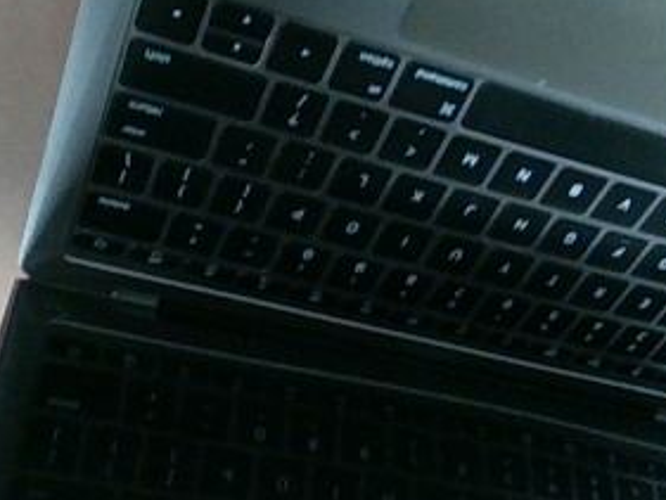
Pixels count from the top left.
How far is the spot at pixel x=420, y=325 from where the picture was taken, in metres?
It's about 0.333 metres away.

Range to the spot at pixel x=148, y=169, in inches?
Around 10.9 inches.

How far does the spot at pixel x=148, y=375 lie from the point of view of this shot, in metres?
Estimated at 0.282 metres.

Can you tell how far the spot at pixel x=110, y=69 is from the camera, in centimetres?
It's roughly 25.3 centimetres from the lens.

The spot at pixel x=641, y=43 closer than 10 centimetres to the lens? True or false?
false

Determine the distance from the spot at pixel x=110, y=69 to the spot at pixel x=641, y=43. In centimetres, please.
Best guess: 15.0 centimetres.

